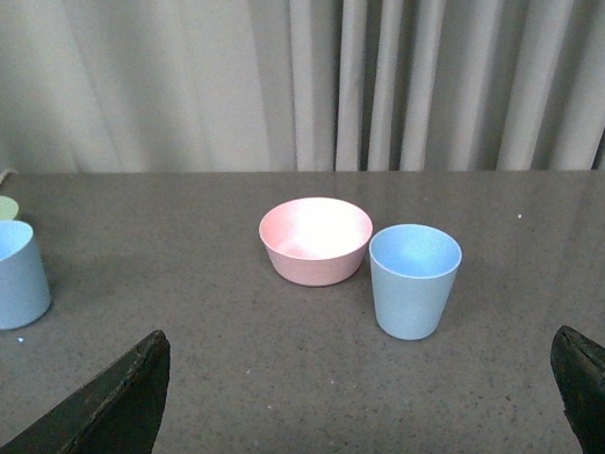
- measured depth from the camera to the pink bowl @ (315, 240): 53.9cm.
